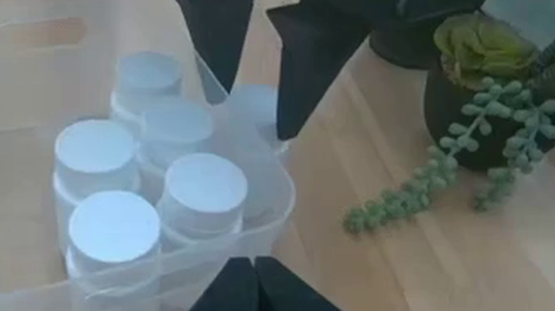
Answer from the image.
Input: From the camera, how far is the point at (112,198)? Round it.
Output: About 21 centimetres
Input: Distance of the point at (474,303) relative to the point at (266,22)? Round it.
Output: About 31 centimetres
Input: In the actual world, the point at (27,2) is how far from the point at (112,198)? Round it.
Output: About 16 centimetres
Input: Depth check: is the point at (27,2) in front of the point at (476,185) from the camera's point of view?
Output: Yep
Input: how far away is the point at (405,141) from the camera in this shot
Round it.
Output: About 41 centimetres
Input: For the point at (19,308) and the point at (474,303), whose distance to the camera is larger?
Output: The point at (474,303)
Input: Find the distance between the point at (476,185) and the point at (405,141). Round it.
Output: About 6 centimetres
